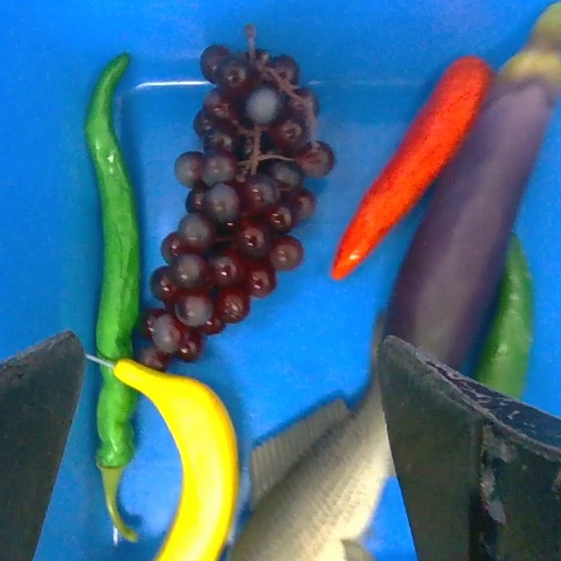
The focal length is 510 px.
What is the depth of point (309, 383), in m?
0.303
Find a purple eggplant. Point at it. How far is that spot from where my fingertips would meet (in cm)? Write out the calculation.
Where the fingertips would meet: pixel (228, 343), depth ~ 14.9 cm
Purple eggplant: pixel (448, 279), depth ~ 25.3 cm
Ahead = object depth - fingertip depth = 25.3 - 14.9 = 10.4 cm
Right of the fingertips ~ 10.6 cm
Down from the fingertips ~ -1.9 cm
Straight-line distance = sqrt(ahead**2 + right**2 + down**2) = sqrt(10.4**2 + 10.6**2 + (-1.9)**2) = 15.0 cm
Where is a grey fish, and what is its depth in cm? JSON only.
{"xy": [320, 466], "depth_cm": 28.1}
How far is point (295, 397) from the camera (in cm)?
30.3
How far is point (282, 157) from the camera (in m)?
0.270
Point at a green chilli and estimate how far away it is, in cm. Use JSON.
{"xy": [120, 230], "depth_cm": 29.4}
